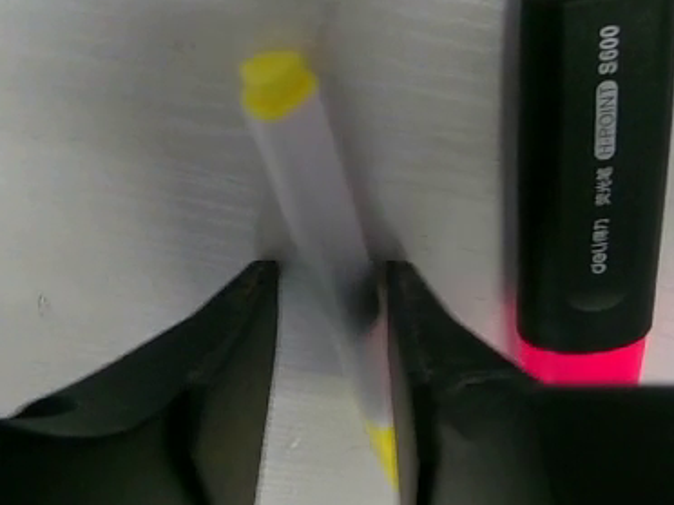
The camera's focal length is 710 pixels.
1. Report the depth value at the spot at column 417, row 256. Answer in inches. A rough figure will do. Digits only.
6
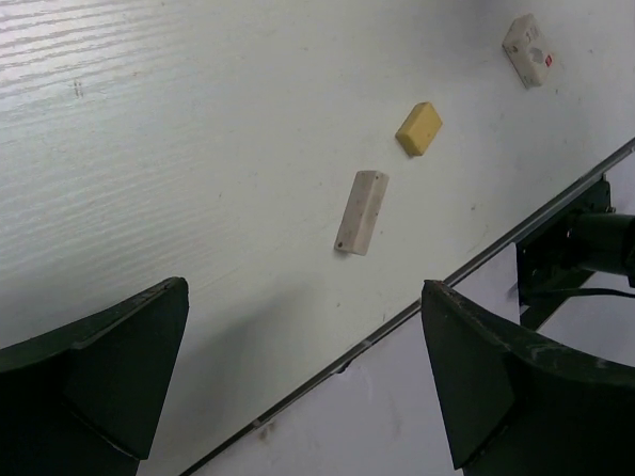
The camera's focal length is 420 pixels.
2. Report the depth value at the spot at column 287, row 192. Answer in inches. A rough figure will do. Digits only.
10
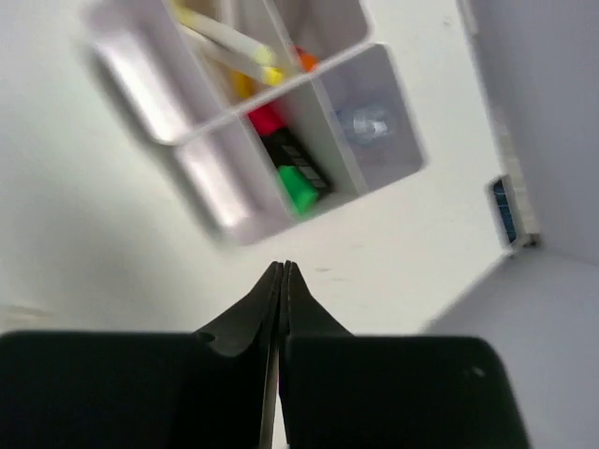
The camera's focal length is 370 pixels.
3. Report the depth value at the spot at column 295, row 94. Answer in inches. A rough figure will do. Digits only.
11
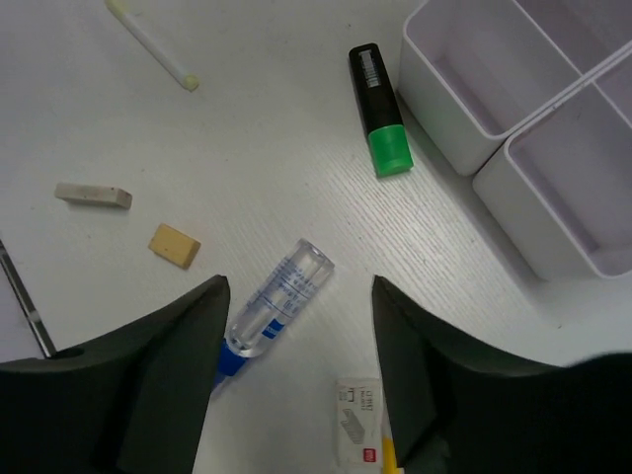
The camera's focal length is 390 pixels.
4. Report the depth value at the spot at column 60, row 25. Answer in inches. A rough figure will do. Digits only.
14
